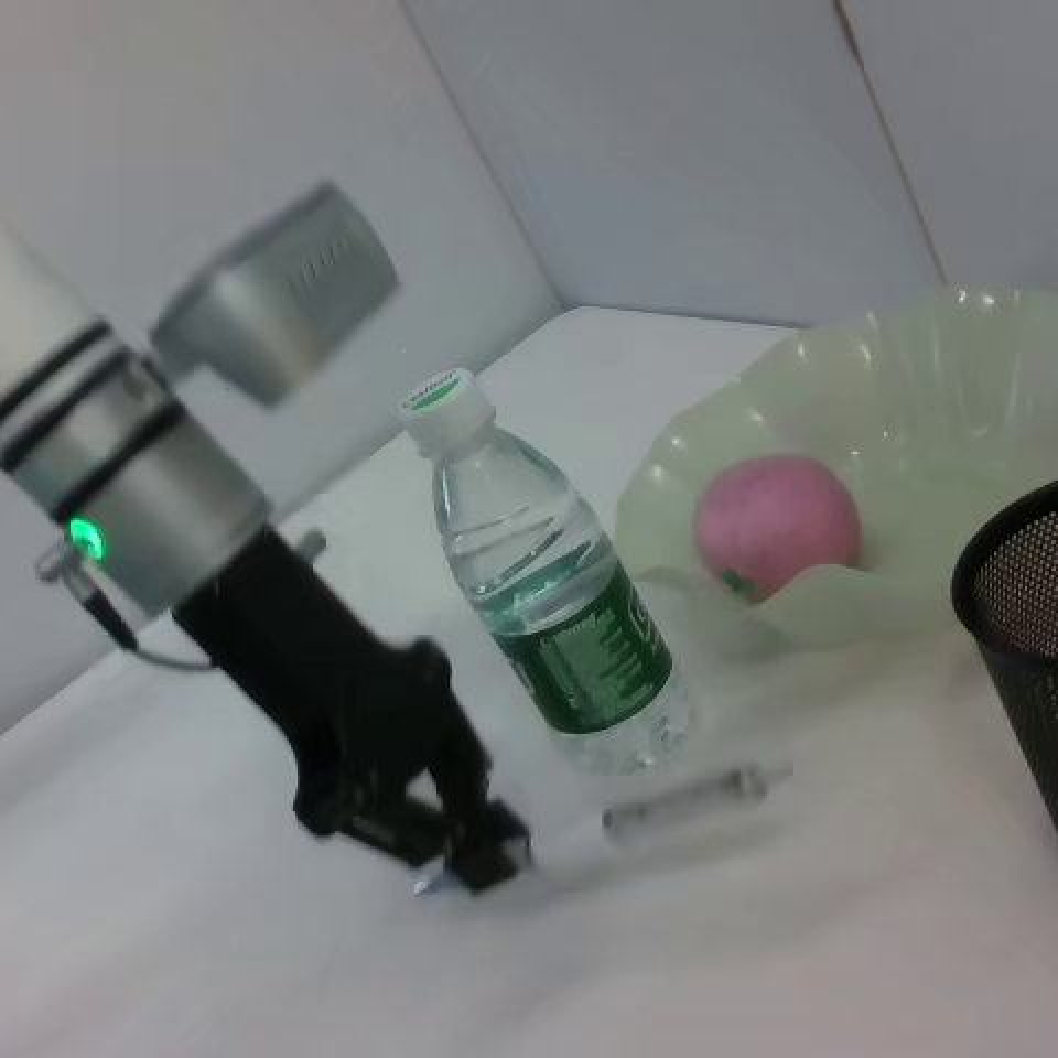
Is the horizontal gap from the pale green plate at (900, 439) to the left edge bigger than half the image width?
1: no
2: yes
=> 2
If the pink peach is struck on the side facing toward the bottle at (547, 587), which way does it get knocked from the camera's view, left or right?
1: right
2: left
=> 1
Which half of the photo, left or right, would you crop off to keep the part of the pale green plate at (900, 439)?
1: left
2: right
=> 1
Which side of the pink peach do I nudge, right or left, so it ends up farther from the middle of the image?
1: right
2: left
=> 2
